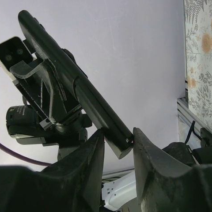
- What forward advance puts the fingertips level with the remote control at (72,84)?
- Approximately 2.9 cm.
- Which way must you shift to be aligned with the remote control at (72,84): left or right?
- Should be left.
